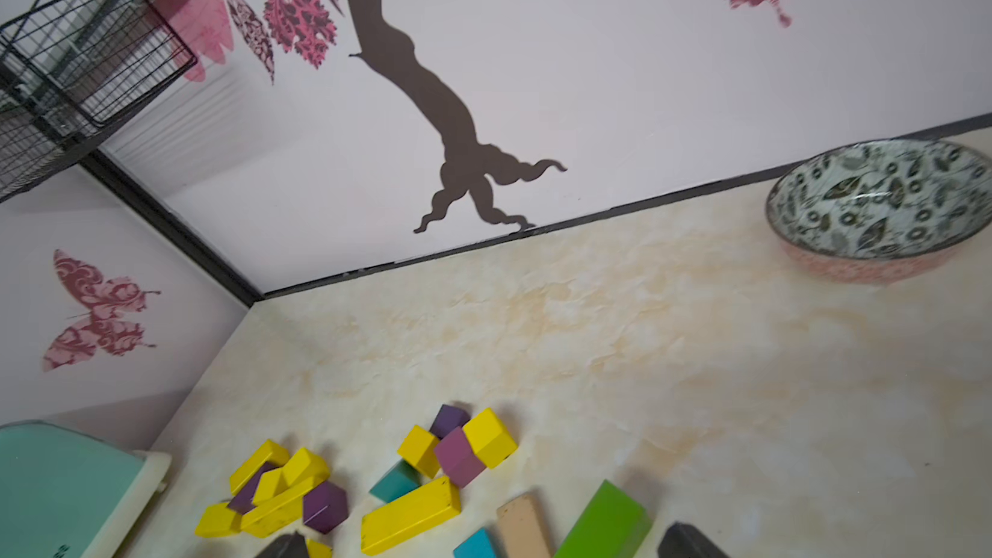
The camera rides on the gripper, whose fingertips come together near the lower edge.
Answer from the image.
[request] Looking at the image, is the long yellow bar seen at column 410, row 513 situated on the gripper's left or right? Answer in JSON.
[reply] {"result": "left"}
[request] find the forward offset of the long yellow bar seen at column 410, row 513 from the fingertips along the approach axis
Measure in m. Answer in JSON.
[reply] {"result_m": 0.18}
